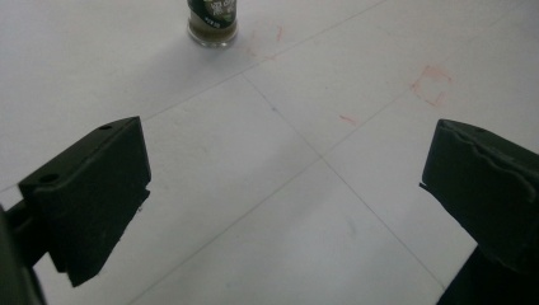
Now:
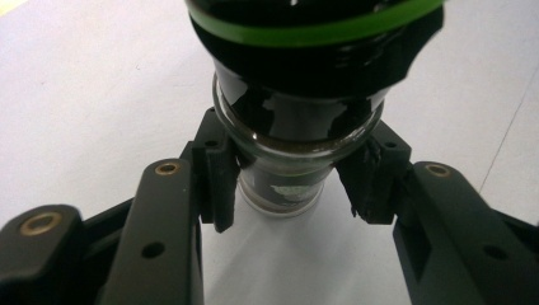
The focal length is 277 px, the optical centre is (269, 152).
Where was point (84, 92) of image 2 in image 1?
out of view
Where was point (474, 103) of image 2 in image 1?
out of view
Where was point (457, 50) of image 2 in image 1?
out of view
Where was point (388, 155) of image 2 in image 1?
out of view
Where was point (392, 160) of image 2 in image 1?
moved
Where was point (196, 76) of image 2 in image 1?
out of view
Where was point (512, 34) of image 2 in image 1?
out of view
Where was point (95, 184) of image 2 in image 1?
out of view
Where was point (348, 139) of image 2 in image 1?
out of view
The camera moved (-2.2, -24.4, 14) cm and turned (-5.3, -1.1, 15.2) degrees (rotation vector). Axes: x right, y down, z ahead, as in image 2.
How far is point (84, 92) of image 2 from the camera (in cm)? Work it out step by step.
Match in image 1: out of view, so can't triangulate
Depth ≈ 16.0 cm
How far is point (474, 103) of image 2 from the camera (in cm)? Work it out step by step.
Match in image 1: out of view, so can't triangulate
Depth ≈ 15.9 cm
